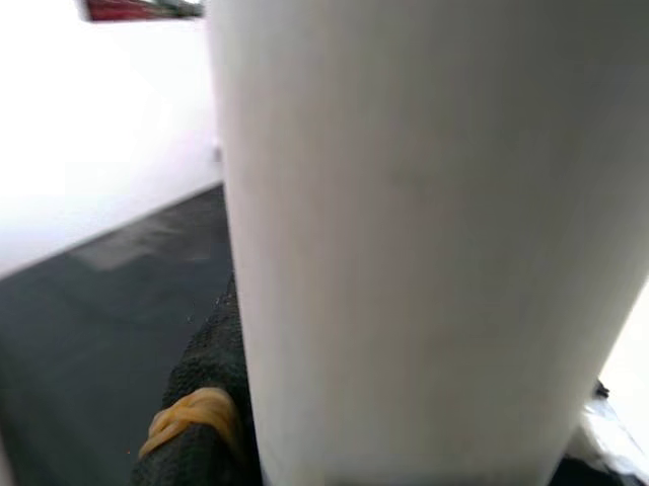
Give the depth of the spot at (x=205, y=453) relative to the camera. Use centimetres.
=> 5.8
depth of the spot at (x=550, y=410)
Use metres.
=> 0.063
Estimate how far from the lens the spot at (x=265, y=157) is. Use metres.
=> 0.050
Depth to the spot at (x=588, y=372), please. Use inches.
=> 2.4
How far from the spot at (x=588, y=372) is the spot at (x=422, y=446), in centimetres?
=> 2.8
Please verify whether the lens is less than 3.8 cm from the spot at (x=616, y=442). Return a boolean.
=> False
